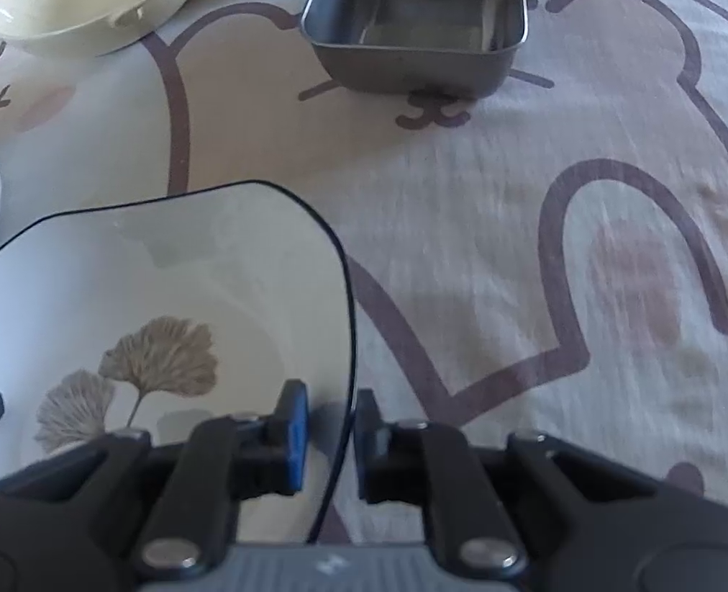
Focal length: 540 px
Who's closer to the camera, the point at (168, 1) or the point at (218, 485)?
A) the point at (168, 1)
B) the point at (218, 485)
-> B) the point at (218, 485)
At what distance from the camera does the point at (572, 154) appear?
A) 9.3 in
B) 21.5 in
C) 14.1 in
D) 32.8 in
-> A) 9.3 in
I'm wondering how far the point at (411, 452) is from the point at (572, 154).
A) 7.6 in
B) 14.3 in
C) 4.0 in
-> A) 7.6 in
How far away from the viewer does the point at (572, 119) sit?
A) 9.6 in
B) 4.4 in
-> A) 9.6 in
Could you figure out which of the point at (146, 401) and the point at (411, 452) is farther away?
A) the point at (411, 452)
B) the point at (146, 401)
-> B) the point at (146, 401)
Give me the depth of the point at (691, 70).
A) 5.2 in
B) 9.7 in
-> B) 9.7 in
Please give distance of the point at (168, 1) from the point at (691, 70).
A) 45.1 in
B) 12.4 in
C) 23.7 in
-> B) 12.4 in
